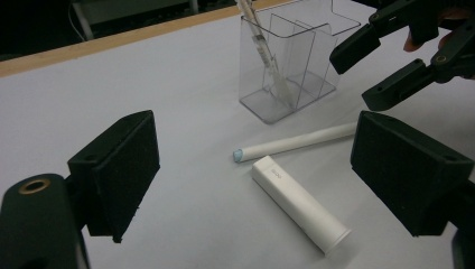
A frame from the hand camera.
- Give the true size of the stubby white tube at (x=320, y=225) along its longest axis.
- 8.7 cm.
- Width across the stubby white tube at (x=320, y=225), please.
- 2.3 cm.
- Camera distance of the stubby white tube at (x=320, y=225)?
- 17.4 cm.
